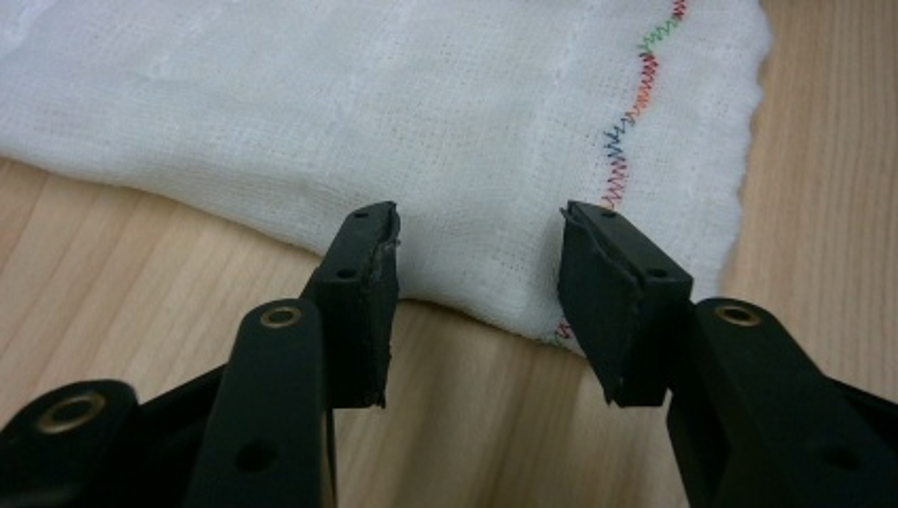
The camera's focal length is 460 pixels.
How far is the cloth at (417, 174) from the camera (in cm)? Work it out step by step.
True span ≈ 18.0 cm
Opposite edges: (64, 174), (742, 174)
Span in pixels = 742 − 64 = 678 px
Distance = focal length × true span ÷ span in pixels = 460 × 18.0 ÷ 678 = 12.2 cm
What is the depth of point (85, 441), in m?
0.051
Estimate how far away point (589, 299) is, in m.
0.086
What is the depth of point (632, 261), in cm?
7.4
